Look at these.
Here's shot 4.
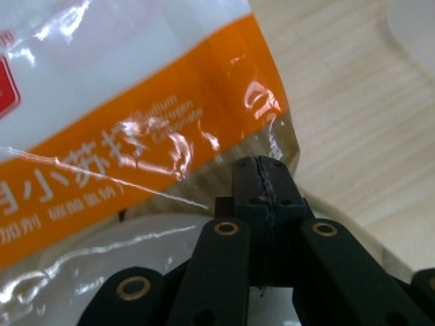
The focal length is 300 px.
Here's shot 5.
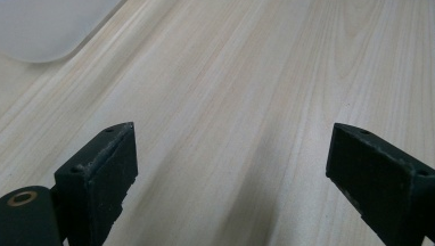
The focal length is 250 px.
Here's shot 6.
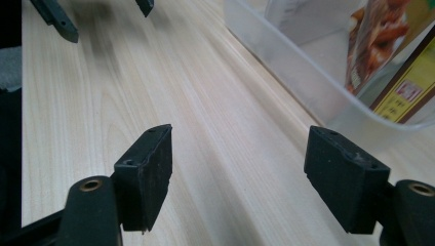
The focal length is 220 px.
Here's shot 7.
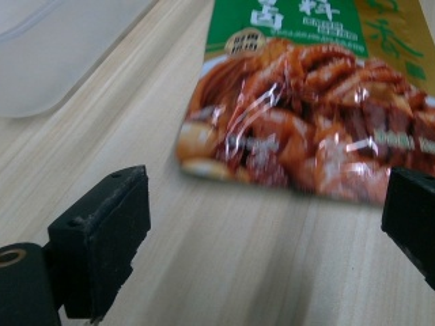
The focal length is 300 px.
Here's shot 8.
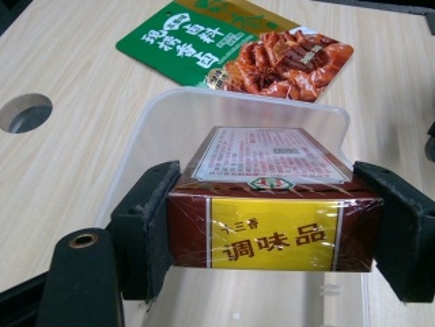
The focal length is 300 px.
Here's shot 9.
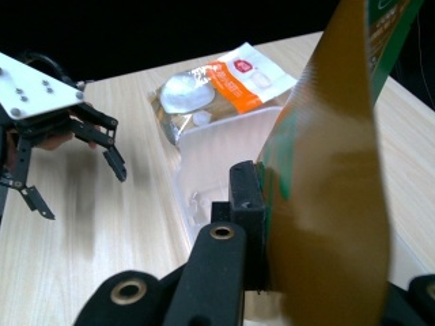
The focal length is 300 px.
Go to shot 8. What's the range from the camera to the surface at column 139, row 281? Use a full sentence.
The depth of the surface at column 139, row 281 is 0.073 m.
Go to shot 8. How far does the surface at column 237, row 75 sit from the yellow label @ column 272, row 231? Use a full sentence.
The direct distance between the yellow label @ column 272, row 231 and the surface at column 237, row 75 works out to 0.246 m.
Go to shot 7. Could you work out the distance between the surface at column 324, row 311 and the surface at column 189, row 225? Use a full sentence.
In the real scene, the surface at column 324, row 311 and the surface at column 189, row 225 are separated by 0.069 m, point to point.
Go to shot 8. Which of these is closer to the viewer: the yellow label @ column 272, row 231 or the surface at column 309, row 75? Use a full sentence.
Looking at the yellow label @ column 272, row 231 and the surface at column 309, row 75, the camera sits closer to the yellow label @ column 272, row 231.
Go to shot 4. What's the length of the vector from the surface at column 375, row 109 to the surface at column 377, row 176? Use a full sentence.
The Euclidean distance from the surface at column 375, row 109 to the surface at column 377, row 176 measures 0.035 m.
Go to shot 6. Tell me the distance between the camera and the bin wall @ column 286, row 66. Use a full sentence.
Looking through the camera, the bin wall @ column 286, row 66 is about 0.189 m away.
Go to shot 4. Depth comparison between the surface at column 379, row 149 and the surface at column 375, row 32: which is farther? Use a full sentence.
Of the surface at column 379, row 149 and the surface at column 375, row 32, the one farther from the camera is the surface at column 375, row 32.
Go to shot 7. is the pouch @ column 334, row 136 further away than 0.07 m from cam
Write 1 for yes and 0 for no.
1
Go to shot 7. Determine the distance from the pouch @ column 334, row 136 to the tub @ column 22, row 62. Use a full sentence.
As the crow flies, the pouch @ column 334, row 136 to the tub @ column 22, row 62 is 0.143 m.
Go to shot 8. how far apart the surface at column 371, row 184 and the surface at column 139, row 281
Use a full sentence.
The segment joining the surface at column 371, row 184 and the surface at column 139, row 281 has a length of 0.069 m.
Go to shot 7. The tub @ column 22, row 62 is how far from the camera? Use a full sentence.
The camera is separated from the tub @ column 22, row 62 by 0.124 m.
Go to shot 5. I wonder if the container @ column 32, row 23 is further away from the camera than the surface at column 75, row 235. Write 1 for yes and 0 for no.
1
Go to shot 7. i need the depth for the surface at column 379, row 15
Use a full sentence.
The depth of the surface at column 379, row 15 is 0.210 m.
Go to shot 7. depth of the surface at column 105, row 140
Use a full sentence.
The distance from the camera to the surface at column 105, row 140 is 0.155 m.
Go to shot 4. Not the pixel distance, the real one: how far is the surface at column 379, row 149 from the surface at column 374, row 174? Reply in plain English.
Straight-line distance, the surface at column 379, row 149 to the surface at column 374, row 174: 0.013 m.
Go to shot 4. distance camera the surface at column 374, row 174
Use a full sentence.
The surface at column 374, row 174 lies at roughly 0.131 m from the camera.
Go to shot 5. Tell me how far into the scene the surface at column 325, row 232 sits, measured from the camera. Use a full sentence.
From the lens, the surface at column 325, row 232 is about 0.125 m away.
